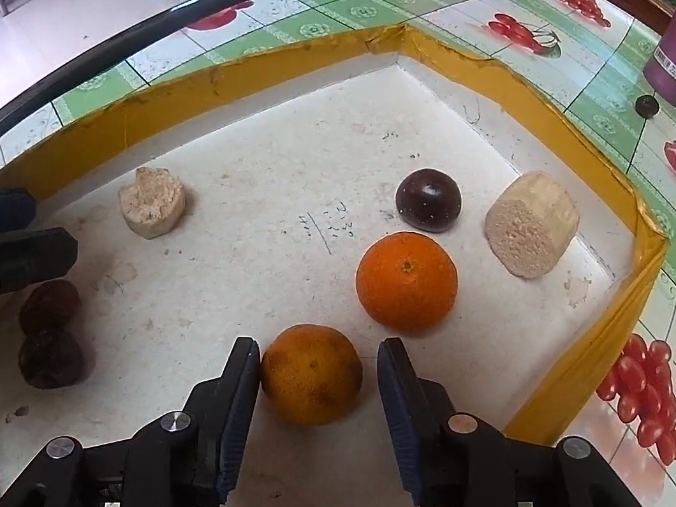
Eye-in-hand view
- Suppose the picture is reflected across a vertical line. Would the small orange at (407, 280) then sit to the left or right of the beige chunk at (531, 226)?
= right
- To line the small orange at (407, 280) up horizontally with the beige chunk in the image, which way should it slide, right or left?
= right
